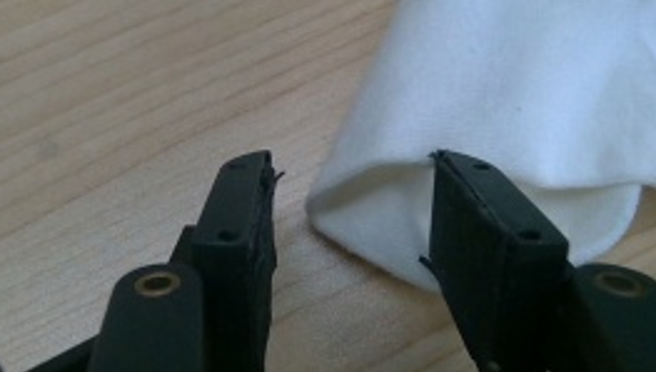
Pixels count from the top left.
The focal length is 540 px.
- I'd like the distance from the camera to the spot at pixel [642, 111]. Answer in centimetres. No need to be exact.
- Around 11 centimetres.
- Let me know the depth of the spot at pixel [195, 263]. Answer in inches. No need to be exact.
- The depth is 3 inches.
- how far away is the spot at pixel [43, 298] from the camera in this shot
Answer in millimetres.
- Approximately 120 millimetres.
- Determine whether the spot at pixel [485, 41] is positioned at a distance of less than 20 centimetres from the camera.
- yep
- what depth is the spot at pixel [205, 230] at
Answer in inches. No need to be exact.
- Approximately 3 inches.
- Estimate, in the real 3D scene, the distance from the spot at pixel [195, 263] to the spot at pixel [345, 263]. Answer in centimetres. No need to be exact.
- It's about 6 centimetres.
